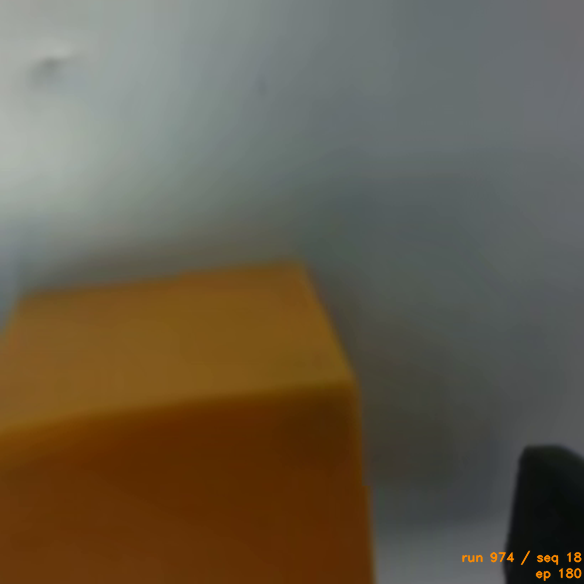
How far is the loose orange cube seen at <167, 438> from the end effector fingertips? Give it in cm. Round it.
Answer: 4 cm.
